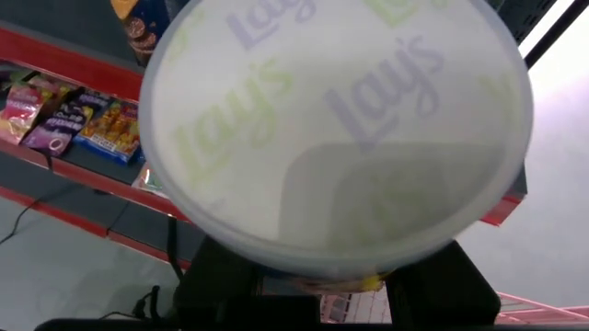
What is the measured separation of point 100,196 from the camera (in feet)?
3.660

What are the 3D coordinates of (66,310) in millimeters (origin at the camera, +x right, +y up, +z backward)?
(-768, -488, -1032)

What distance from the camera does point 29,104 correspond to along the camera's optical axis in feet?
2.598

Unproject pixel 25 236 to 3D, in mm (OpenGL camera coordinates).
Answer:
(-1003, -261, -1137)

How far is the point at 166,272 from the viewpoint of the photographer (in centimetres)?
106.1

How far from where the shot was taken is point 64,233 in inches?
44.72

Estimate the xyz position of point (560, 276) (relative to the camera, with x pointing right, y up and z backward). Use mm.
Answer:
(1074, -436, -1208)

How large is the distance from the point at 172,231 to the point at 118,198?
0.838ft

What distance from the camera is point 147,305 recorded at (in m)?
1.012

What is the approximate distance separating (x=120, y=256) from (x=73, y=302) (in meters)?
0.201

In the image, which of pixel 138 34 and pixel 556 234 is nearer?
pixel 138 34

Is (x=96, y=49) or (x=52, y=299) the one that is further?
(x=52, y=299)

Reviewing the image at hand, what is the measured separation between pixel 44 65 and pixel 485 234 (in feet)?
4.912

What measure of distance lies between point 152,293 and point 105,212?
33.8 centimetres

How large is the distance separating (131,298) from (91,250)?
244 mm

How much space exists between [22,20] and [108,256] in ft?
3.063

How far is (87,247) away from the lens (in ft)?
3.645

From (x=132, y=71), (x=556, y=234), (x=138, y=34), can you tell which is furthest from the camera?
(x=556, y=234)

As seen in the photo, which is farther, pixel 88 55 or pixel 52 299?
pixel 52 299

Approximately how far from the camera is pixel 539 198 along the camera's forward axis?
4.559 feet

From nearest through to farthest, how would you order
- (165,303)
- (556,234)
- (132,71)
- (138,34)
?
(138,34), (132,71), (165,303), (556,234)

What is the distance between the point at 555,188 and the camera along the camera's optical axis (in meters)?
1.427

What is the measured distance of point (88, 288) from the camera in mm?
1057
